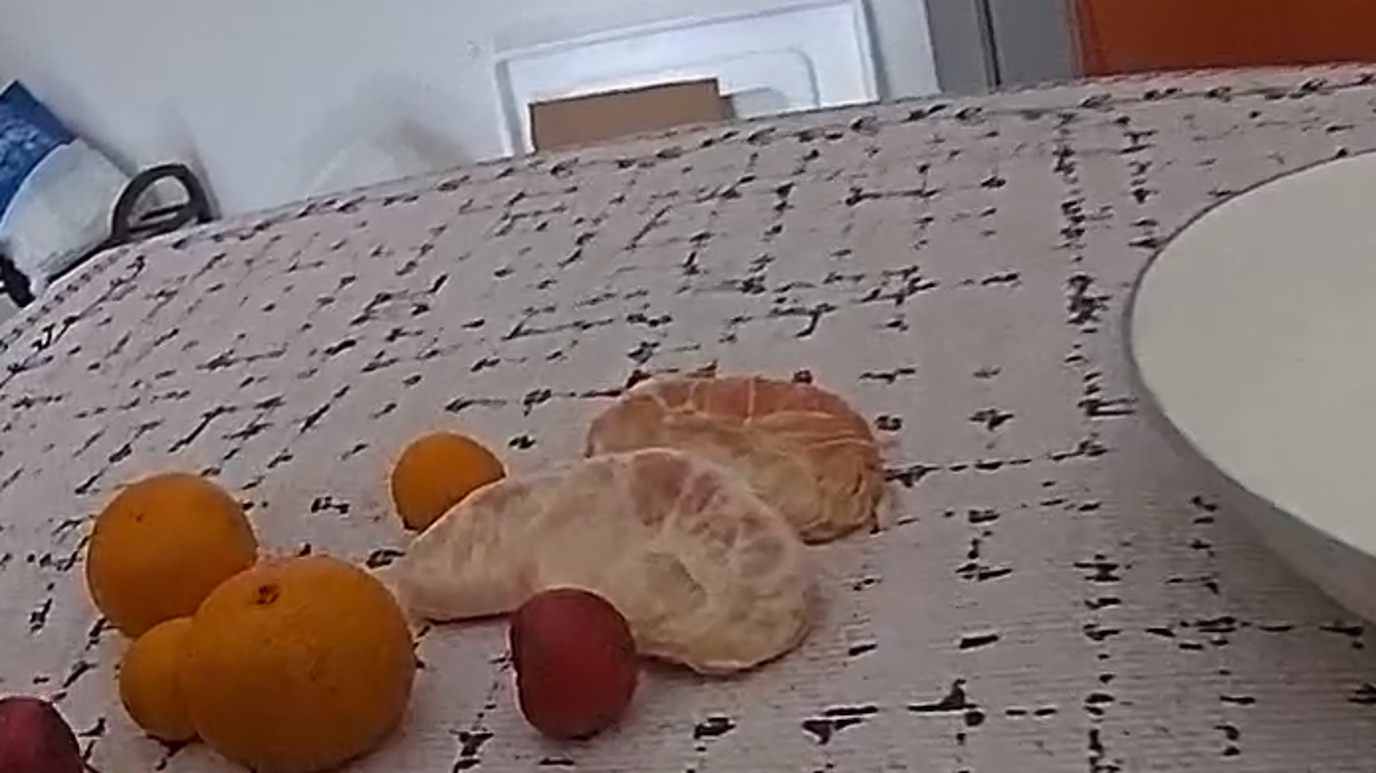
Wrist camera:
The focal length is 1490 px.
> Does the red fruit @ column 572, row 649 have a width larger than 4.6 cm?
no
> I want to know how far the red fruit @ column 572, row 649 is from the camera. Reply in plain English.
Roughly 25.0 cm.
